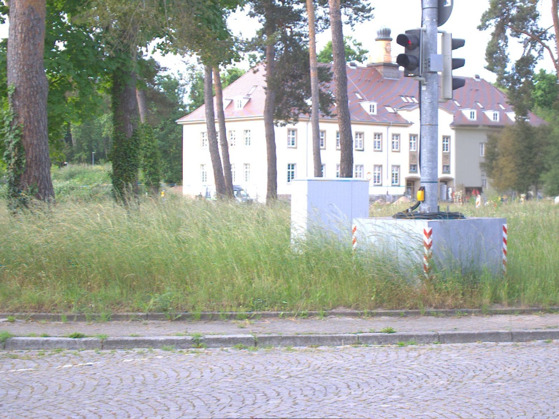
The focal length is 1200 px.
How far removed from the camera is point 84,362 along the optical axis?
1115 centimetres

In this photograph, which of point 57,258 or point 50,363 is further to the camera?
point 57,258

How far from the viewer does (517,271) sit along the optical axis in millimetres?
15117

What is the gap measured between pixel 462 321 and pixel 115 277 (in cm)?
411

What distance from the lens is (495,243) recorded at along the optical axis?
14990 mm

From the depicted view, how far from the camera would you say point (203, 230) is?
51.2 feet

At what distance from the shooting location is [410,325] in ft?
44.7

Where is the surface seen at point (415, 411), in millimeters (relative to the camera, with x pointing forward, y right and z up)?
(8465, 963, -1415)

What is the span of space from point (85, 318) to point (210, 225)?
3.71 metres

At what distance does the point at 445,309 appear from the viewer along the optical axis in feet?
46.4

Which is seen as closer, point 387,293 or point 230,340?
point 230,340

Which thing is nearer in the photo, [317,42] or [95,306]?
[95,306]

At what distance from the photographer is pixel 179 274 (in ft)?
47.1

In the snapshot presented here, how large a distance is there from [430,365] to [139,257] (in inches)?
185

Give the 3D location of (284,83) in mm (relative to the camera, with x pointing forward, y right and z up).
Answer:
(62961, 274, 6570)

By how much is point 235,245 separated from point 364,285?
5.84 ft

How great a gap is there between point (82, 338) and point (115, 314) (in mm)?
1243

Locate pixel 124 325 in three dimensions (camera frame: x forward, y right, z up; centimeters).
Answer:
(1341, -174, -130)

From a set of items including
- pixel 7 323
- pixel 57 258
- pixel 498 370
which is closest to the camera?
pixel 498 370

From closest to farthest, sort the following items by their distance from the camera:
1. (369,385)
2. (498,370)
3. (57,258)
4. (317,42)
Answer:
(369,385) < (498,370) < (57,258) < (317,42)

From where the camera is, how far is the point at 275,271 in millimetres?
14460

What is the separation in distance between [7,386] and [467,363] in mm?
4166

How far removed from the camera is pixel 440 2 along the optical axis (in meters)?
15.2
